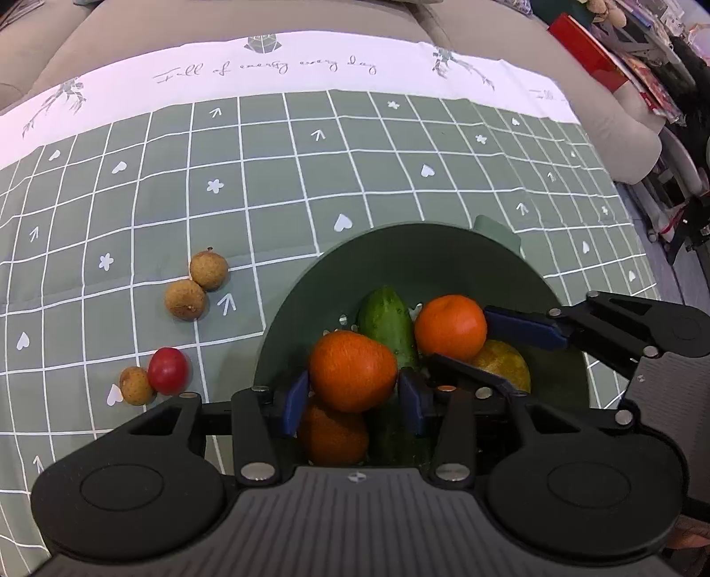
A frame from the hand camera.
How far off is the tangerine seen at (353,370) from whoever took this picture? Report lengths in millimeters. Roughly 142 millimeters.
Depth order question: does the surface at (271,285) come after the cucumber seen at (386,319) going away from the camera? Yes.
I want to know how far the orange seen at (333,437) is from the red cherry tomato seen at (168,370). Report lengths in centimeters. Roughly 10.4 centimeters.
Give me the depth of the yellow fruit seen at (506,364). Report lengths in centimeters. Roughly 17.7 centimeters.
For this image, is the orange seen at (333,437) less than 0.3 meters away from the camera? Yes.
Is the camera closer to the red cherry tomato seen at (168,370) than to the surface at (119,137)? Yes.
